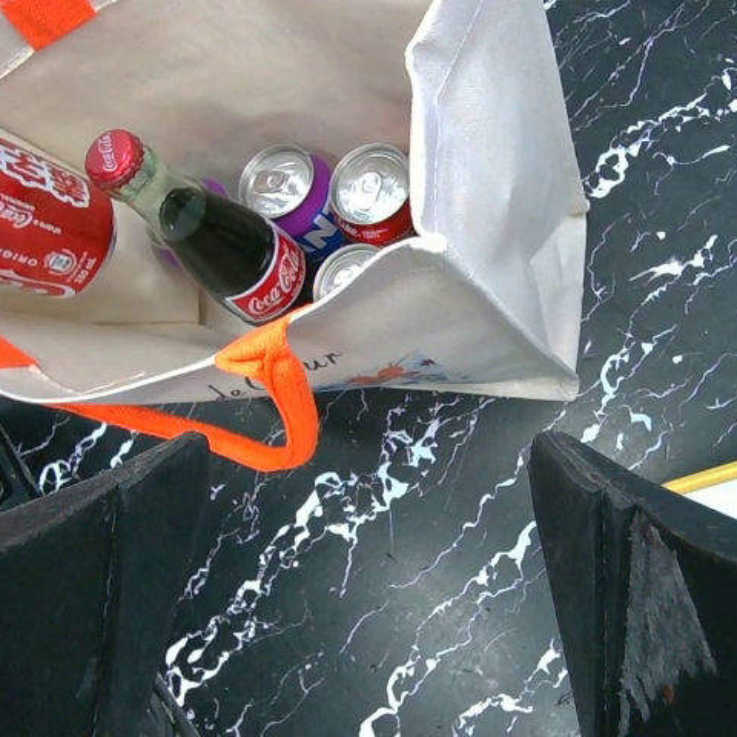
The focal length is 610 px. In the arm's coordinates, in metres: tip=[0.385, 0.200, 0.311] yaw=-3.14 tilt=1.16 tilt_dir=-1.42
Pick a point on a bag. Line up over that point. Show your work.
Bag: pixel (495, 138)
Spot straight below the gripper: (513, 500)
Offset right in the image ≈ 0.024 m (measured parallel to the ground, though from here the point appears left of the landing spot)
Offset up in the image ≈ 0.146 m
Image right, in the arm's axes = (cos(yaw), sin(yaw)) = (cos(-3.14), sin(-3.14)) = (-1.000, -0.002)
Image up, in the arm's axes = (-sin(yaw), cos(yaw)) = (0.002, -1.000)
Move = offset right × image right + offset up × image up = 0.024 × (-1.000, -0.002) + 0.146 × (0.002, -1.000) = (-0.024, -0.146) m
Target = tip + move = (0.385, 0.200) + (-0.024, -0.146) = (0.361, 0.054) m
Length of the move = √((-0.024)² + (-0.146)²) = 0.148 m
Lined up to begin with (within 0.02 m)? 0.148 ≥ 0.02, so no
